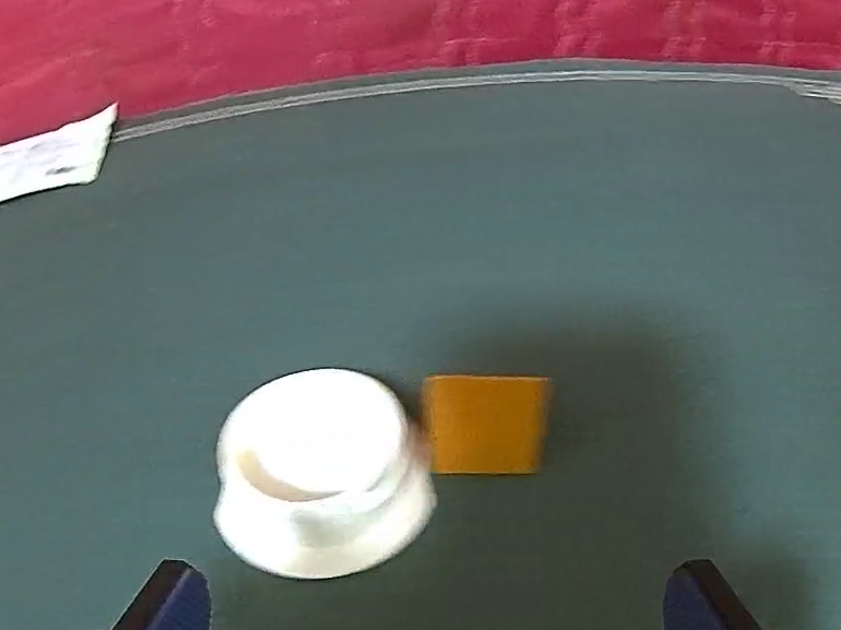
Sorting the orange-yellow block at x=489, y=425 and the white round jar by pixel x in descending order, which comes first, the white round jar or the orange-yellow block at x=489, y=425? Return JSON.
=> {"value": "the orange-yellow block"}
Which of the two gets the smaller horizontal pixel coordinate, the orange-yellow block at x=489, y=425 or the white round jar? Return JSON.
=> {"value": "the white round jar"}
